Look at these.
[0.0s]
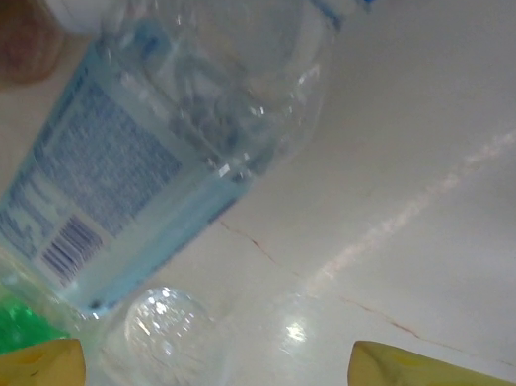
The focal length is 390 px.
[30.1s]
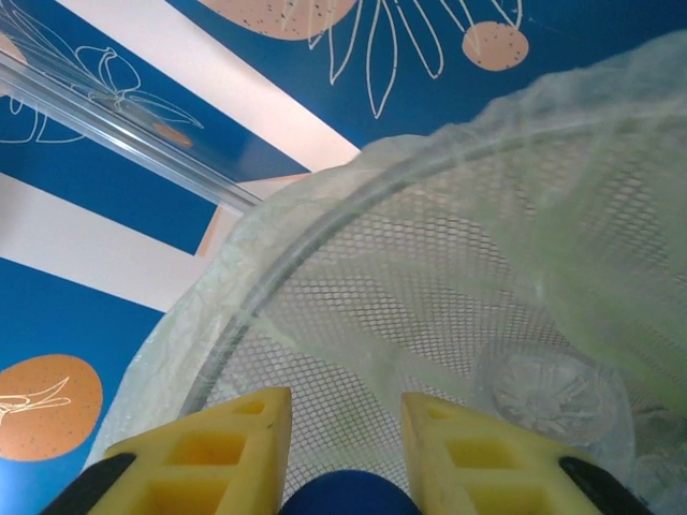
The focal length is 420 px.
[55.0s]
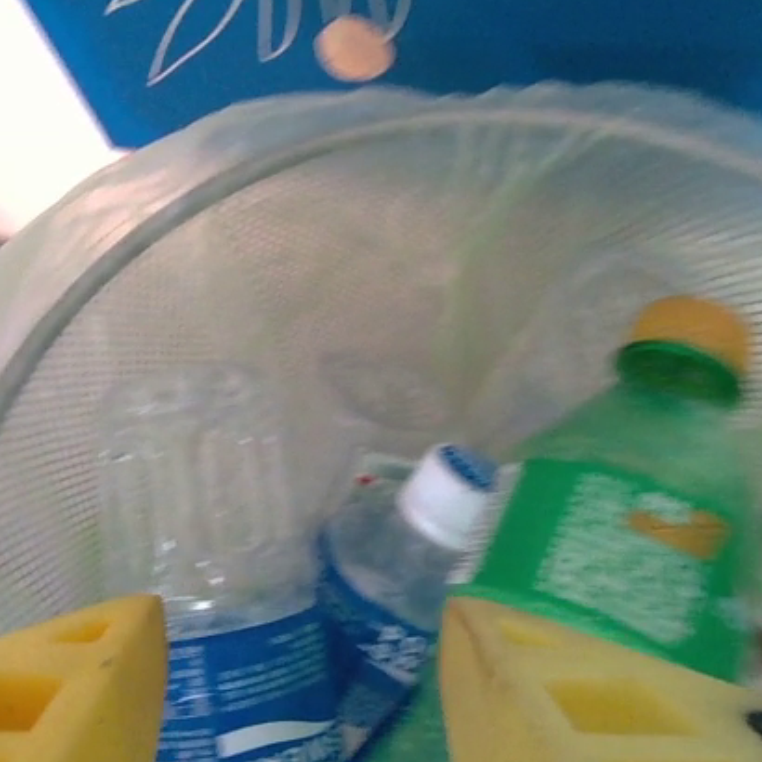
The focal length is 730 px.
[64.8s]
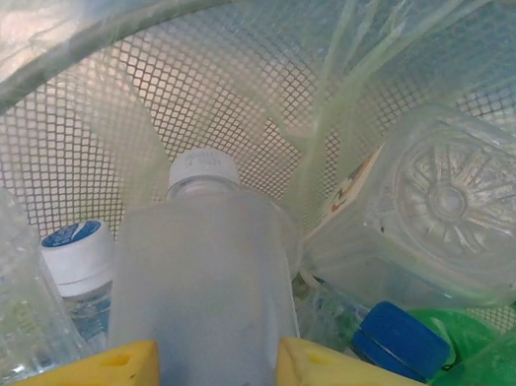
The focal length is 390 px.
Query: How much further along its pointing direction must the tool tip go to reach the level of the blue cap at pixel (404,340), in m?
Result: 0.031 m
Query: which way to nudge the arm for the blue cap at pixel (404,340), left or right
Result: right
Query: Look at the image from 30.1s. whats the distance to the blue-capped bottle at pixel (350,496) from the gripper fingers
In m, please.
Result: 0.027 m
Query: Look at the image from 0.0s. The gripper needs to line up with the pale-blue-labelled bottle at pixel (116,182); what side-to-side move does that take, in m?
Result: 0.026 m to the left
